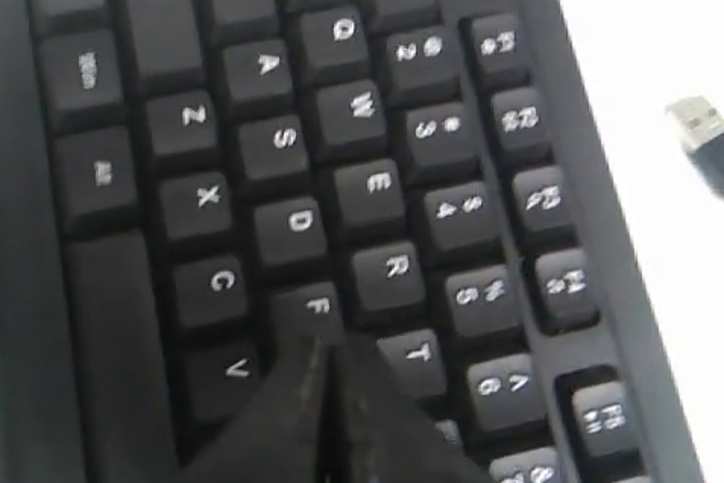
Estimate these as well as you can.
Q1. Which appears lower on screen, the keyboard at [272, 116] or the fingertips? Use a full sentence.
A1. The fingertips are lower in the shot.

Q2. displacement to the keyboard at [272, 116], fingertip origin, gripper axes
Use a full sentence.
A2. Using the gripper's own axes, the move from the fingertips to the keyboard is 0.012 metres left, 0.036 metres up and 0.068 metres forward.

